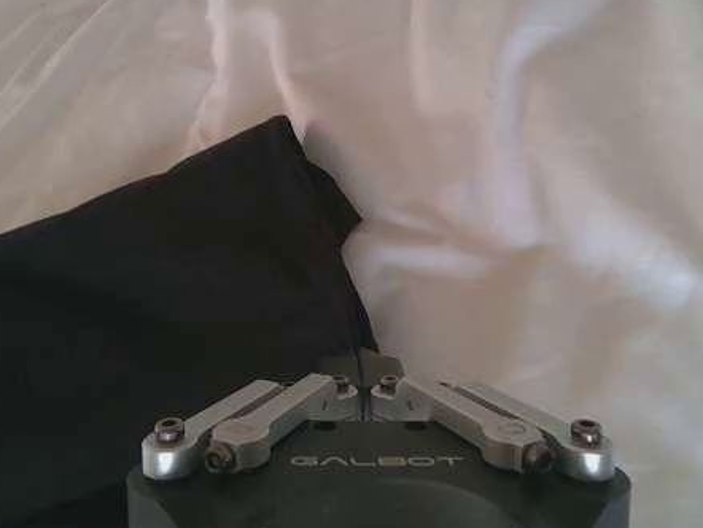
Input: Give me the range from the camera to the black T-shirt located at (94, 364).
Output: 10.9in from the camera.
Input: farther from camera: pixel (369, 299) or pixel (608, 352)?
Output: Pixel (369, 299) is the more distant one.
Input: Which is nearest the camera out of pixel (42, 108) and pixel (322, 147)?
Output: Pixel (322, 147) is nearer the lens.
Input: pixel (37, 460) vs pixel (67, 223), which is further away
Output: Pixel (67, 223) is further.
